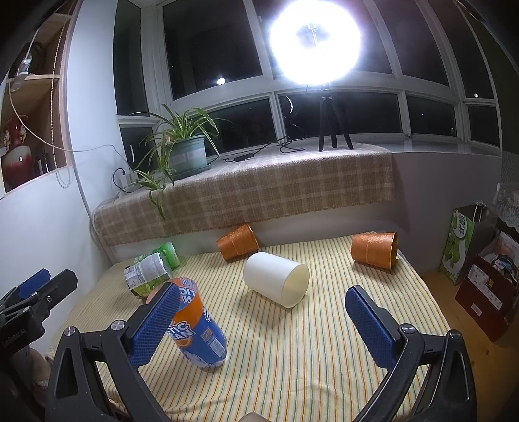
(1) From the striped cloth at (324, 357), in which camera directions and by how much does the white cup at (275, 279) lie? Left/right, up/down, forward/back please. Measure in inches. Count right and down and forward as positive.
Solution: (-2.4, -3.6, 2.9)
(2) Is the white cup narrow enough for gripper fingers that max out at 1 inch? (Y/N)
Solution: N
